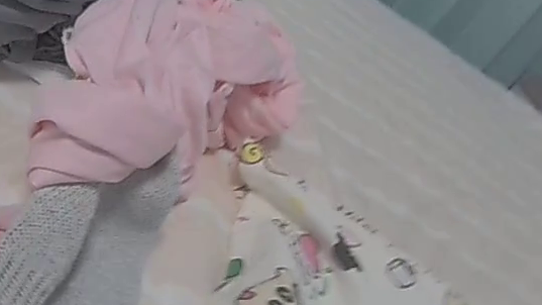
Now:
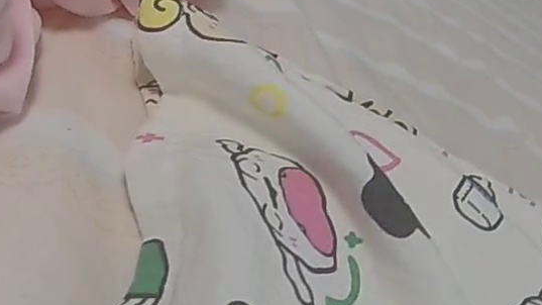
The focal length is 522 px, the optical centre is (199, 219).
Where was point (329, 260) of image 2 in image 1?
[314, 275]
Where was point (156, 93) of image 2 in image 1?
[245, 191]
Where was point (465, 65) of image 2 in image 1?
[427, 192]
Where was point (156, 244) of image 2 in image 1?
[239, 260]
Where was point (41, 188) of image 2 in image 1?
[195, 232]
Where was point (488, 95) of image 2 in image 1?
[437, 214]
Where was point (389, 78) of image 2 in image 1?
[368, 198]
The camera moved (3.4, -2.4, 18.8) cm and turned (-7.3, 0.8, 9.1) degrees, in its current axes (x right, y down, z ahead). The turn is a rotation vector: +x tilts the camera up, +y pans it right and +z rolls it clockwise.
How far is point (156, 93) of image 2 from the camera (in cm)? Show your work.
Match in image 1: (245, 191)
Lens distortion: small
Without the rotation = (245, 191) rotated by (7.3, -0.8, -9.1) degrees = (228, 117)
Parallax in x = 228 − 156 = 72 px
Pixels from centre = 228 − 199 = 29 px
Depth = (focal length × move right − pixels from centre × move ahead) / parallax = (522 × 3.4 − 29 × 18.8) / 72 = (1774.8 − 545.2) / 72 = 1229.6 / 72 = 17.1 cm
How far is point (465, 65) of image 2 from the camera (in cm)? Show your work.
Match in image 1: (427, 192)
Lens distortion: too large to triangulate
Depth ≈ 34.5 cm
